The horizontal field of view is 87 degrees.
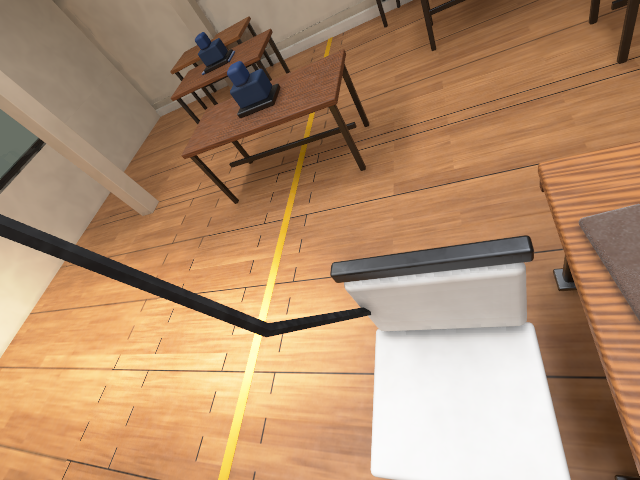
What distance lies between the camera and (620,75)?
2.242 metres

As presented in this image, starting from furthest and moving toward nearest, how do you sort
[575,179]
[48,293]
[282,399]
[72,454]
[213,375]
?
[48,293], [72,454], [213,375], [282,399], [575,179]

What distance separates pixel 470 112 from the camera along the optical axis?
8.799 ft

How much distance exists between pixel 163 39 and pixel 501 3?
4.787 m

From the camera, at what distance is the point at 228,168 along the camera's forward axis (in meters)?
3.978

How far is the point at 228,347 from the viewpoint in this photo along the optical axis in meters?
2.416

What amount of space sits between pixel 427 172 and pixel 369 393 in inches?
63.22

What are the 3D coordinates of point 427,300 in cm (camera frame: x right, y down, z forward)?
(36.5, 20.5, 114.0)

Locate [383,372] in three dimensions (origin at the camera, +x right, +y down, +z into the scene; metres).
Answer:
(0.255, 0.533, 1.351)

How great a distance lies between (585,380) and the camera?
56.39 inches

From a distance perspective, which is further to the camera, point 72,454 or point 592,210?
point 72,454

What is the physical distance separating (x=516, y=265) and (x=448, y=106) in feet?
7.587

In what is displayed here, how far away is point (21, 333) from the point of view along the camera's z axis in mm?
3941

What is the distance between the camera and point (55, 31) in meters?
4.936

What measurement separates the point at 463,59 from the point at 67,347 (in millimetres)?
4733

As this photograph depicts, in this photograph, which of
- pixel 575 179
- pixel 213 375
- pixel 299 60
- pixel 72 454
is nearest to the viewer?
pixel 575 179

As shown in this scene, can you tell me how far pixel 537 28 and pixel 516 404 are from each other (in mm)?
3222

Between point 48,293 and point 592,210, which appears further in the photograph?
point 48,293

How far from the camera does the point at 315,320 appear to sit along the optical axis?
0.969 metres

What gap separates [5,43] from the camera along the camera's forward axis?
4.356 m

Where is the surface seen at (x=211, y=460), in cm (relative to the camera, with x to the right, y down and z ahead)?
(-64.0, 130.1, 198.2)

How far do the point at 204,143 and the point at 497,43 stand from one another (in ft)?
9.071

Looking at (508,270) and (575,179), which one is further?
(575,179)
